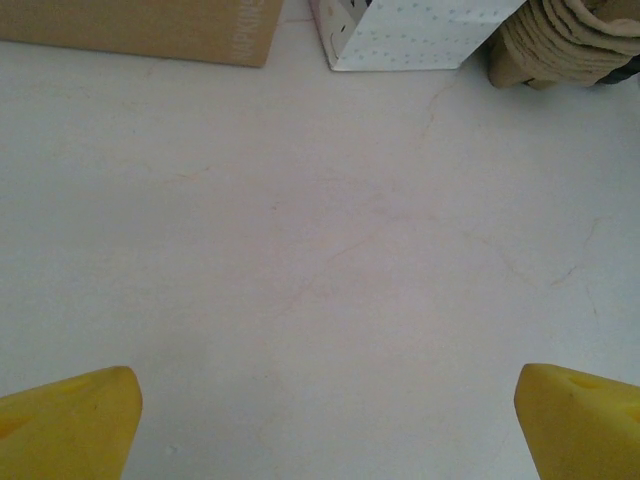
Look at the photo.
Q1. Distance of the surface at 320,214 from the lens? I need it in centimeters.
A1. That's 23.3 cm.

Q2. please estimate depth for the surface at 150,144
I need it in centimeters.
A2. That's 21.0 cm.

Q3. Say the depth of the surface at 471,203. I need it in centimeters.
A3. Roughly 27.6 cm.

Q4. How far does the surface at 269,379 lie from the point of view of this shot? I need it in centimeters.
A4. Its depth is about 19.8 cm.

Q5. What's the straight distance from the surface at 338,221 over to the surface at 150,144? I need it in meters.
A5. Straight line: 0.113 m.

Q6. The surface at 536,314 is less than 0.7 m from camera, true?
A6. yes

